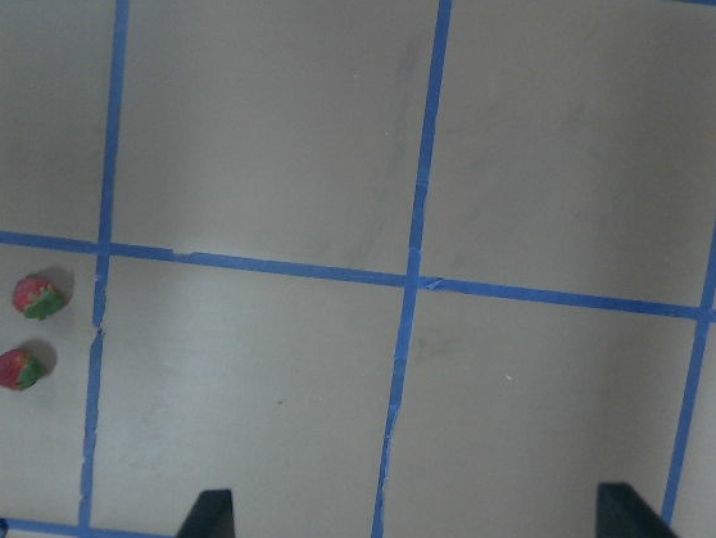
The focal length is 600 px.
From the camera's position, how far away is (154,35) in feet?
1.503

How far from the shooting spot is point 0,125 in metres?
0.464

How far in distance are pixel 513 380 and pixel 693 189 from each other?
204 millimetres

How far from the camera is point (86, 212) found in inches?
18.42

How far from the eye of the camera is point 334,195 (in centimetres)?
46.5

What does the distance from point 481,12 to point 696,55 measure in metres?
0.167

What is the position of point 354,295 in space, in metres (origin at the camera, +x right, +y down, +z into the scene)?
(-0.003, 0.021, 0.470)

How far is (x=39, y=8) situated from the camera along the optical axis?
1.502 feet

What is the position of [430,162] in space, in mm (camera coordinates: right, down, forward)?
(56, -82, 462)

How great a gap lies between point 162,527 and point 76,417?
0.113m

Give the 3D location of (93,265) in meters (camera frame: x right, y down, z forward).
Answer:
(-0.208, -0.003, 0.471)

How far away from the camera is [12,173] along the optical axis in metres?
0.467

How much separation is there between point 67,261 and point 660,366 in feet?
1.566

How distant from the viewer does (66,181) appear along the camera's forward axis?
0.466 m

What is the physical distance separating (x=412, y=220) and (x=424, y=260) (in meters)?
0.032

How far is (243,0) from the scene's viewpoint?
455 millimetres

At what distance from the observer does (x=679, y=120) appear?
45.7 centimetres

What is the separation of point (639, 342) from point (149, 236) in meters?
0.396

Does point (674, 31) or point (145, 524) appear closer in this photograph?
point (674, 31)
